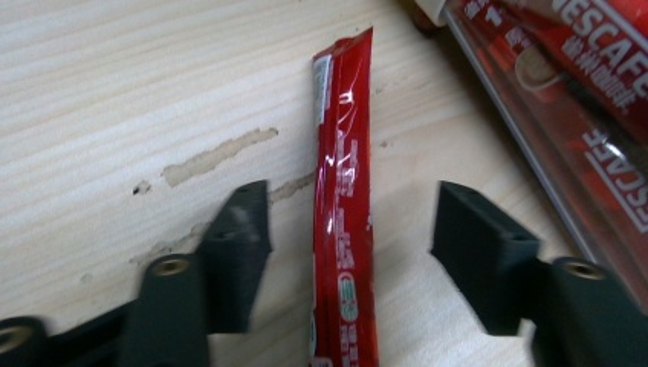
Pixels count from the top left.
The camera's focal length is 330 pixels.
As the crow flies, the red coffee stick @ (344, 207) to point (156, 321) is 6.6 cm.
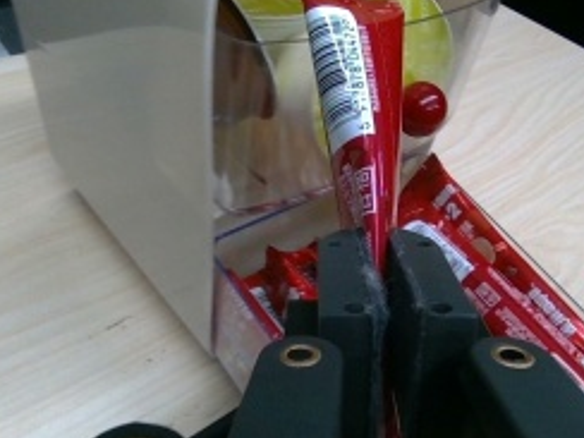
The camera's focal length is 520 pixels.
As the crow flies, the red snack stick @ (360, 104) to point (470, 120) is 35.9 cm.
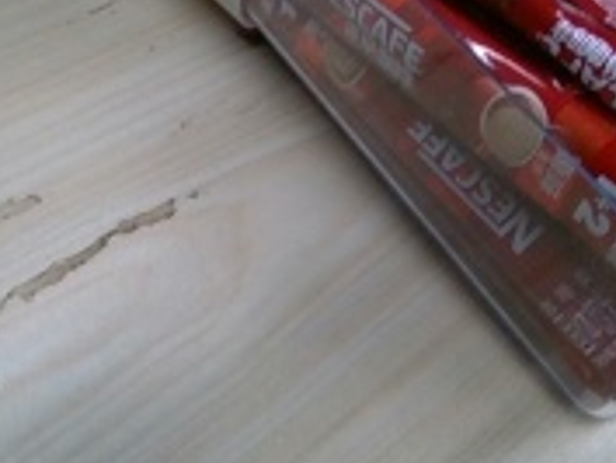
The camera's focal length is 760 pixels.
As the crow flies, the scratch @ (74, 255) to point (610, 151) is 13.1 cm.
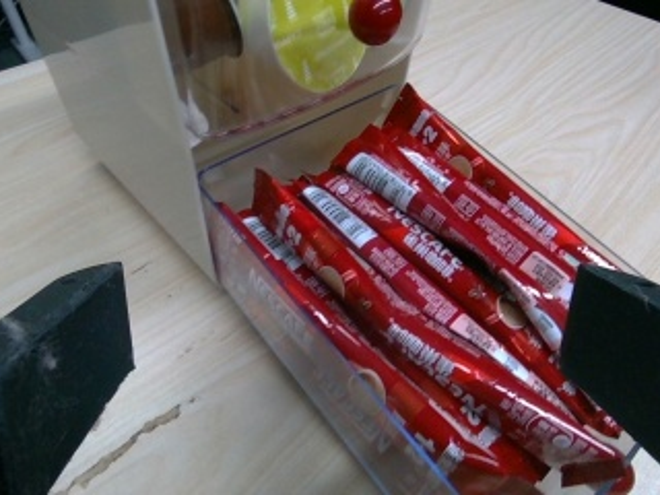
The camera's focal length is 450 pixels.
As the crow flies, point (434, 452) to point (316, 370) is 5.4 cm.
